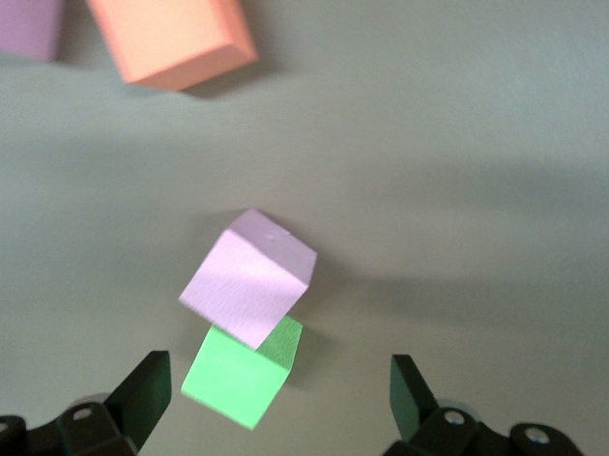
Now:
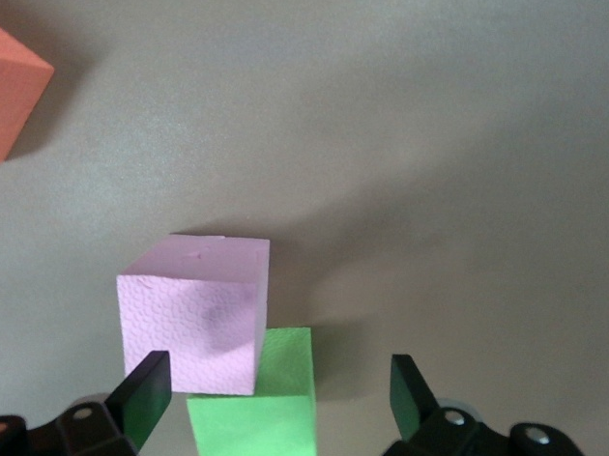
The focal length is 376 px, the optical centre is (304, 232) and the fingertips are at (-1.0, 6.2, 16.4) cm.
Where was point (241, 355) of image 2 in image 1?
[266, 322]
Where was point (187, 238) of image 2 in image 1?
[265, 219]
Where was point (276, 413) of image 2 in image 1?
[260, 370]
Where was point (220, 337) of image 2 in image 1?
[261, 304]
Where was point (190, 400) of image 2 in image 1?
[212, 330]
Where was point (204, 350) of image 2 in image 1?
[246, 304]
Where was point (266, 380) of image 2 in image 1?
[266, 345]
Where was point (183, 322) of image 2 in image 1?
[244, 280]
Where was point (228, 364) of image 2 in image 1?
[254, 323]
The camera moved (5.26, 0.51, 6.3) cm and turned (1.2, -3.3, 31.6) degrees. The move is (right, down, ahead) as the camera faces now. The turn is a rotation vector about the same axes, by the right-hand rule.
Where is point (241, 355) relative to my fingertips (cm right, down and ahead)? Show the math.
Same point in image 1: (266, 322)
Lens distortion: small
Without the rotation = (266, 322) rotated by (-1.2, 3.3, -31.6) degrees = (342, 331)
Parallax in x = 342 - 241 = 101 px
Pixels from centre = 342 - 304 = 38 px
Depth = (focal length · move right - pixels from centre · move ahead) / parallax = (376 · 5.26 - 38 · 6.3) / 101 = (1977.76 - 239.4) / 101 = 1738.36 / 101 = 17.2 cm
Right of the camera = (x - centre x) · depth / focal length = (241 - 304) · 17.2 / 376 = -2.9 cm
Down from the camera = (y - centre y) · depth / focal length = (355 - 232) · 17.2 / 376 = 5.6 cm
Offset = (right, down, depth) - fingertips = (-2.9, 5.6, 17.2) - (-1.0, 6.2, 16.4) = (-1.9, -0.6, 0.8) cm
Would closing now pinch that exact spot? maybe
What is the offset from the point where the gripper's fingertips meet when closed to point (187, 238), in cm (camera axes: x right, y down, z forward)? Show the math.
Same point in image 1: (265, 219)
Lens distortion: small
Without the rotation = (265, 219) rotated by (-1.2, 3.3, -31.6) degrees = (287, 243)
Parallax in x = 287 - 187 = 100 px
Pixels from centre = 287 - 304 = -17 px
Depth = (focal length · move right - pixels from centre · move ahead) / parallax = (376 · 5.26 - (-17) · 6.3) / 100 = (1977.76 - (-107.1)) / 100 = 2084.86 / 100 = 20.8 cm
Right of the camera = (x - centre x) · depth / focal length = (187 - 304) · 20.8 / 376 = -6.5 cm
Down from the camera = (y - centre y) · depth / focal length = (238 - 232) · 20.8 / 376 = 0.3 cm
Offset = (right, down, depth) - fingertips = (-6.5, 0.3, 20.8) - (-1.0, 6.2, 16.4) = (-5.5, -5.9, 4.4) cm
Would closing now pinch that exact spot? no
